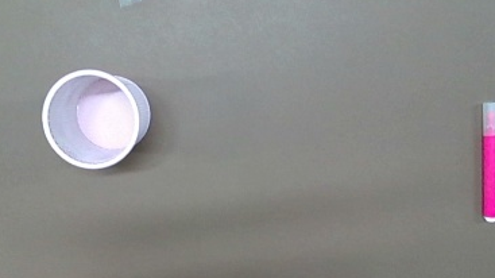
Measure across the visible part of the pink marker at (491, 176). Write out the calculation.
True size ~ 13.0 cm
Edges: (491, 103), (491, 221)
Apparent size = 221 - 103 = 118 px
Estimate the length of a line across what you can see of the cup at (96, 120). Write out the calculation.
True size ~ 9.9 cm
Edges: (43, 104), (143, 135)
Apparent size = sqrt((143 - 43)**2 + (135 - 104)**2) = 105 px
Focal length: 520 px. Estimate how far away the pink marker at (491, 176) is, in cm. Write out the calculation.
Distance = focal length * true size / apparent size = 520 * 13.0 / 118 = 57.3 cm
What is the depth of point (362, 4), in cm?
54.1
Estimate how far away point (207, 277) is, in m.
0.609
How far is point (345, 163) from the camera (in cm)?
57.6
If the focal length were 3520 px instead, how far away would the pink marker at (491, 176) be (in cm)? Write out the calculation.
Distance = focal length * true size / apparent size = 3520 * 13.0 / 118 = 387.8 cm
